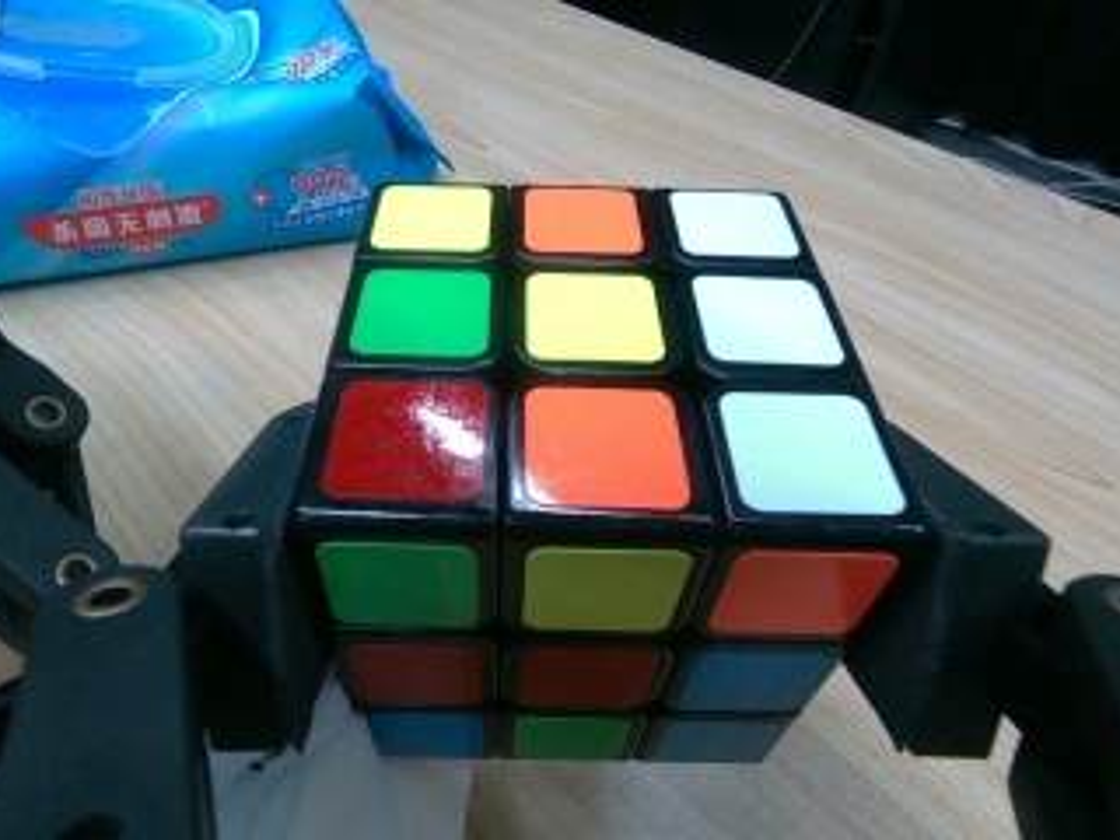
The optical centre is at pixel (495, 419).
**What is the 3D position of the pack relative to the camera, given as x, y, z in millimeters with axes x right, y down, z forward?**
(-117, -87, 239)

